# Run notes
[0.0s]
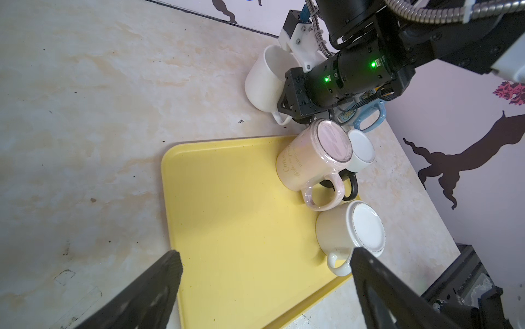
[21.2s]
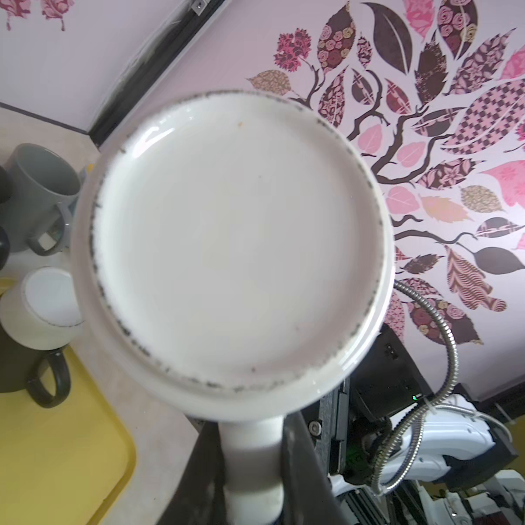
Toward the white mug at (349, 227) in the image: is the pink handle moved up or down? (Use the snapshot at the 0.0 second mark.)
Down
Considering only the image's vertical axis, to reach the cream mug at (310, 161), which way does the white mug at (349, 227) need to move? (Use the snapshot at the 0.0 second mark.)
Up
